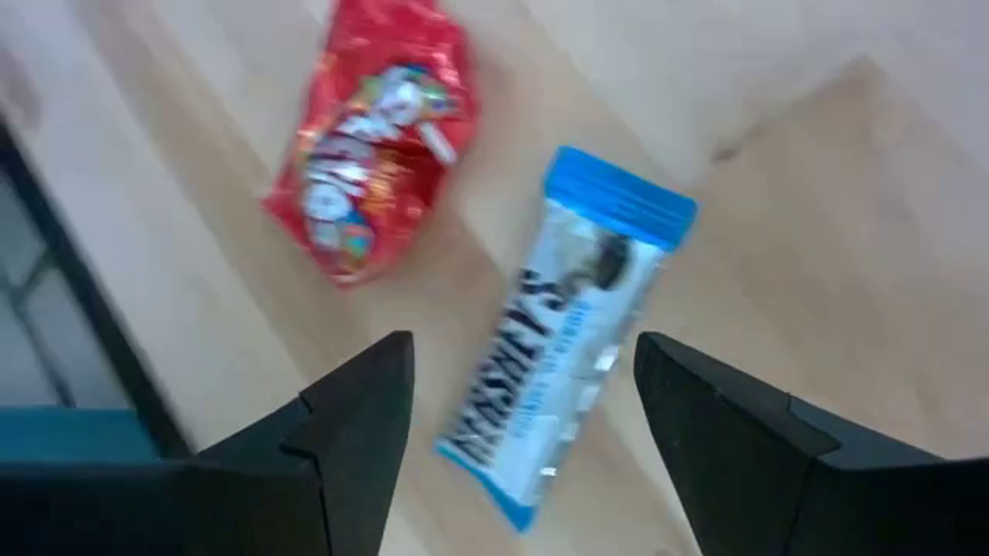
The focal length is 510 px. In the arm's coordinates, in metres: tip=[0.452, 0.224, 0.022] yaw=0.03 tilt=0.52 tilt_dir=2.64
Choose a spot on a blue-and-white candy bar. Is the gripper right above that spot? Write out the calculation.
Blue-and-white candy bar: pixel (558, 325)
Where the gripper would land: (553, 350)
Offset right in the image: about 0.001 m
Offset up in the image: about 0.006 m
Image right, in the arm's axes = (cos(yaw), sin(yaw)) = (cos(0.03), sin(0.03)) = (1.000, 0.030)
Image up, in the arm's axes = (-sin(yaw), cos(yaw)) = (-0.030, 1.000)
Move = offset right * image right + offset up * image up = 0.001 * (1.000, 0.030) + 0.006 * (-0.030, 1.000) = (0.001, 0.006) m
Goal = tip + move = (0.452, 0.224) + (0.001, 0.006) = (0.453, 0.230) m
Length of the move = sqrt(0.001^2 + 0.006^2) = 0.006 m
Lined up (within 0.02 m)? 0.006 < 0.02, so yes
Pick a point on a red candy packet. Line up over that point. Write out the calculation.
Red candy packet: pixel (371, 161)
Where the gripper would land: (553, 350)
Offset right in the image: about -0.045 m
Offset up in the image: about 0.044 m
Image right, in the arm's axes = (cos(yaw), sin(yaw)) = (cos(0.03), sin(0.03)) = (1.000, 0.030)
Image up, in the arm's axes = (-sin(yaw), cos(yaw)) = (-0.030, 1.000)
Move = offset right * image right + offset up * image up = -0.045 * (1.000, 0.030) + 0.044 * (-0.030, 1.000) = (-0.046, 0.043) m
Goal = tip + move = (0.452, 0.224) + (-0.046, 0.043) = (0.406, 0.267) m
Length of the move = sqrt((-0.046)^2 + 0.043^2) = 0.063 m
Lined up before moving (within 0.02 m)? 0.063 >= 0.02, so no
